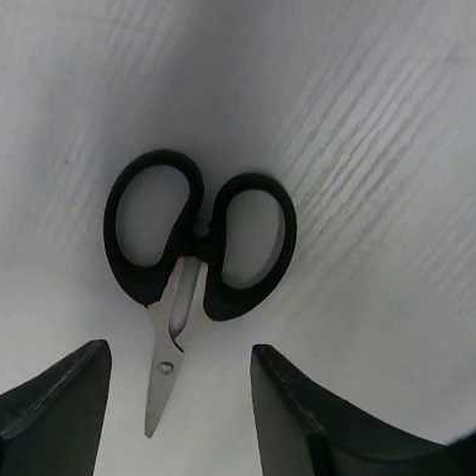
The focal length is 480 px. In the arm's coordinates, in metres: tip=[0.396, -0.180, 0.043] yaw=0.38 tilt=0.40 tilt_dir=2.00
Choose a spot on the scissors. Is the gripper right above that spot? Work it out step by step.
Scissors: at (151, 285)
Where the gripper would land: (184, 320)
Error right in the picture ≈ -0.010 m
Error up in the picture ≈ 0.015 m
Picture right, in the arm's axes = (cos(yaw), sin(yaw)) = (cos(0.38), sin(0.38)) = (0.929, 0.371)
Picture up, in the arm's axes = (-sin(yaw), cos(yaw)) = (-0.371, 0.929)
Move = error right · picture right + error up · picture up = -0.010 · (0.929, 0.371) + 0.015 · (-0.371, 0.929) = (-0.015, 0.010) m
Goal = tip + move = (0.396, -0.180) + (-0.015, 0.010) = (0.381, -0.170) m
Distance to move = √((-0.015)² + 0.010²) = 0.018 m
Lined up (within 0.02 m)? 0.018 < 0.02, so yes
